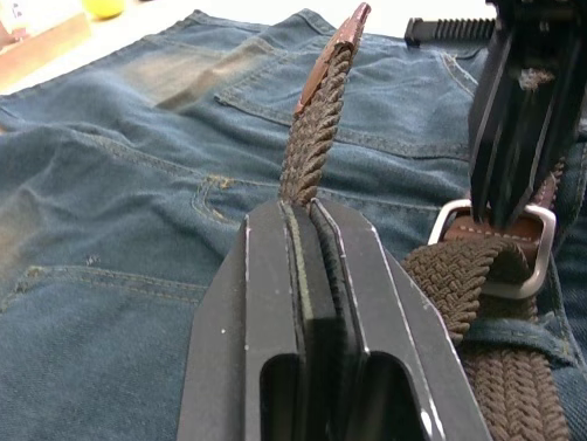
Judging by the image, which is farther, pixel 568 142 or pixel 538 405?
pixel 568 142

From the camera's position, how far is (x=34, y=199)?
0.29 m

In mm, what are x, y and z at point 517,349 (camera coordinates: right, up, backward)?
(73, -42, -153)

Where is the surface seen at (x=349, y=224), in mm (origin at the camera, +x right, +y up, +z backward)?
(9, 0, -78)

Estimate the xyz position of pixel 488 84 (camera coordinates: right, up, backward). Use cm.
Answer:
(7.6, 5.3, -18.0)

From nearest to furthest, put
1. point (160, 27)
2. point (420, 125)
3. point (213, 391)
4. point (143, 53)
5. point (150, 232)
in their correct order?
point (213, 391) → point (150, 232) → point (420, 125) → point (143, 53) → point (160, 27)

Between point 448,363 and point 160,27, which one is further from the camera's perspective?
point 160,27

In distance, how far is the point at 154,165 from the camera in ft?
0.97

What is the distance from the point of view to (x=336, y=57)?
0.392ft

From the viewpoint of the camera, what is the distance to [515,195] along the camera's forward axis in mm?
172

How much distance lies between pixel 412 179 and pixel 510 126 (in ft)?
0.27

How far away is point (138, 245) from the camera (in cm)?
24.7

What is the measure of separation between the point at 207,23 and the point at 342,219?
21.78 inches

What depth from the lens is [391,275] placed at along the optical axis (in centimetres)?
6.9

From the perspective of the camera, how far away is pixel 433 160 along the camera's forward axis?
10.59 inches

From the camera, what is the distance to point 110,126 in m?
0.35

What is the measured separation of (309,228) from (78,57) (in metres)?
0.59

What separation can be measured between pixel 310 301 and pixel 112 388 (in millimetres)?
153

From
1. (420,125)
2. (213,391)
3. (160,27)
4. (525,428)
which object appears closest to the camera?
(213,391)

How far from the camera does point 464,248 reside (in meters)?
0.14

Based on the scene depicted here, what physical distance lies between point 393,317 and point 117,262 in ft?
0.68

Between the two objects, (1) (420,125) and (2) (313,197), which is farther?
(1) (420,125)
